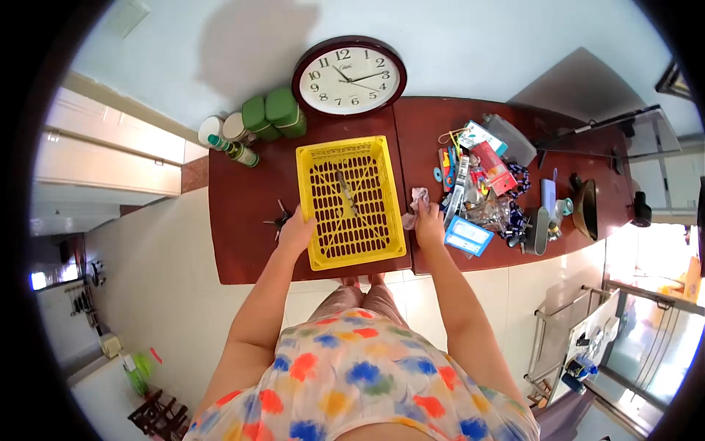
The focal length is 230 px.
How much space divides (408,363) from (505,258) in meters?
0.581

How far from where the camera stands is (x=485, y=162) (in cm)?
57.8

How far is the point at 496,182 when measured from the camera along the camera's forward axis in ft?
1.772

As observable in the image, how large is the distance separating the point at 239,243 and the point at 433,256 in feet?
1.917

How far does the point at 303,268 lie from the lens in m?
0.638

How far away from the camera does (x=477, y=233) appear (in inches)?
24.17

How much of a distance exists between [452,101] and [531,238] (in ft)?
1.751

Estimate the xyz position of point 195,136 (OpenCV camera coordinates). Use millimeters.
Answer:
(-557, -285, 500)

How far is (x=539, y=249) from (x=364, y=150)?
649 mm

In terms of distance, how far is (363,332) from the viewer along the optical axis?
0.347 m

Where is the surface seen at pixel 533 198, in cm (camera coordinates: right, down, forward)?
(59.3, -10.9, 67.5)

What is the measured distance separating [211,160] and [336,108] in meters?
0.473

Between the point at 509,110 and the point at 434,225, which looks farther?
the point at 509,110

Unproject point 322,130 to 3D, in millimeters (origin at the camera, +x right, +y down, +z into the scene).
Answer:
(-153, -294, 630)

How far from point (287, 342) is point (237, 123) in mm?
575

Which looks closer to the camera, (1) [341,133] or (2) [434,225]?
(2) [434,225]

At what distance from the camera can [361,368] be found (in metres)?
0.250

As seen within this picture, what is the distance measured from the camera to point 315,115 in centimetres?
58.6

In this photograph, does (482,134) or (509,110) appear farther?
(509,110)

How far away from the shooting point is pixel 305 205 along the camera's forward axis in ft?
1.677

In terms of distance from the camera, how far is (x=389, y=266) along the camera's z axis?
0.664 meters
